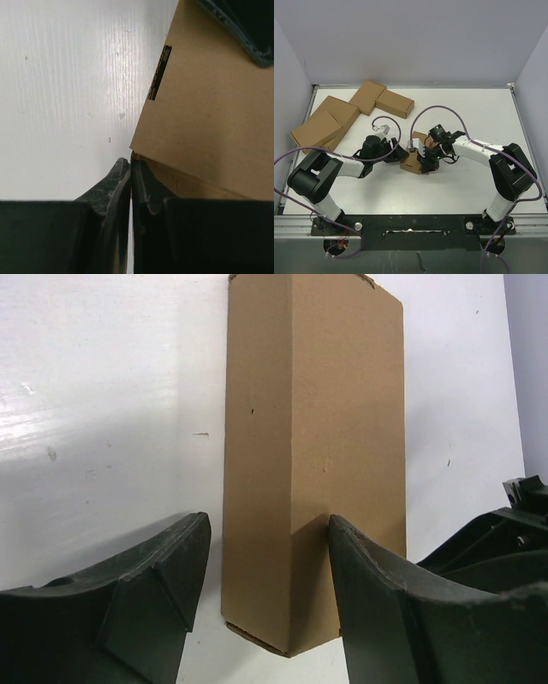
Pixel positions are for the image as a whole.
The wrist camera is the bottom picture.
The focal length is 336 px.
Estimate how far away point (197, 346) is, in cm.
16.7
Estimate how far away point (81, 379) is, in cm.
13.3
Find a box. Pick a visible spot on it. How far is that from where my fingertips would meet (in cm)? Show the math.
Where the fingertips would meet: at (263, 517), depth ≈ 15.0 cm
Box: at (313, 445), depth ≈ 14.4 cm
Forward = object depth - fingertip depth = 14.4 - 15.0 = -0.6 cm
Right of the fingertips ≈ 2.1 cm
Down from the fingertips ≈ -3.1 cm
Distance = √(forward² + right² + down²) = √((-0.6)² + 2.1² + (-3.1)²) = 3.8 cm
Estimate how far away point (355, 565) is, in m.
0.095
